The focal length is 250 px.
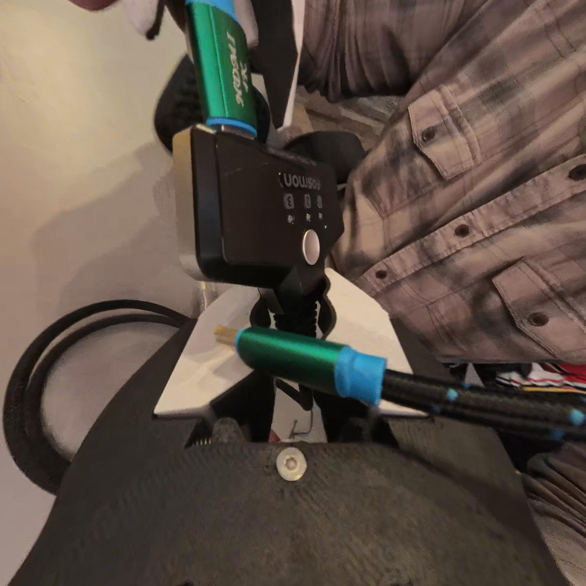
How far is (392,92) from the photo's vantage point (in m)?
0.348

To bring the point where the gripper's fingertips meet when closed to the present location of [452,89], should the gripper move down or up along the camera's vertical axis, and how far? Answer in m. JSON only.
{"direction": "up", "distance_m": 0.201}

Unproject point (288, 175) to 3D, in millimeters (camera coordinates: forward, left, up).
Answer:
(90, 2, 43)

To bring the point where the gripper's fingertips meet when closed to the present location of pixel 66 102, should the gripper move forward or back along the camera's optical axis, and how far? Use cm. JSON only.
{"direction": "forward", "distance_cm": 8.0}

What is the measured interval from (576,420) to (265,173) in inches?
3.46

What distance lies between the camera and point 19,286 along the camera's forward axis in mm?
174

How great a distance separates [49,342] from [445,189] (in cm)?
37.6

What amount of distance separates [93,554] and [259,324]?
0.070 metres

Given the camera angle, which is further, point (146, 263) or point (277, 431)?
point (277, 431)

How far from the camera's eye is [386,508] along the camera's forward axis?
0.043 metres

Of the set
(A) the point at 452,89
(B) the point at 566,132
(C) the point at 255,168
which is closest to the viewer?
(C) the point at 255,168

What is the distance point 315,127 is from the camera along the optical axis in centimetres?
182.4

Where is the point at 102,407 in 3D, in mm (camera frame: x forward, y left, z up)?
(183, 142, -85)

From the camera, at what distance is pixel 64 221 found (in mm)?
199

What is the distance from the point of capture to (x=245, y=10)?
0.094m

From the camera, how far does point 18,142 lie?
7.66 inches

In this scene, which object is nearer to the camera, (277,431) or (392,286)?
(277,431)

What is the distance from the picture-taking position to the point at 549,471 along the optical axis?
0.734ft

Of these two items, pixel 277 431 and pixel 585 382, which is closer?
pixel 277 431

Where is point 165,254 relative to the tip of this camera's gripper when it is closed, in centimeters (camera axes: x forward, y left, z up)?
(9.6, 12.4, 2.7)

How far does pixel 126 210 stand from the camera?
229mm

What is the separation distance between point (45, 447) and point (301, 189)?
22.6cm

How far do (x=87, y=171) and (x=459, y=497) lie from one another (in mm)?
310

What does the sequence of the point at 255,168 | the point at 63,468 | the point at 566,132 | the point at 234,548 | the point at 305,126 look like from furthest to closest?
the point at 305,126 > the point at 566,132 > the point at 63,468 > the point at 255,168 > the point at 234,548

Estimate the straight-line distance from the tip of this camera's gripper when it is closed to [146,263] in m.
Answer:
0.161

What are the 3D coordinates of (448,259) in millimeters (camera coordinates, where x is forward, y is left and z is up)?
(263, -166, 36)

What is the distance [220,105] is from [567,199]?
28.1cm
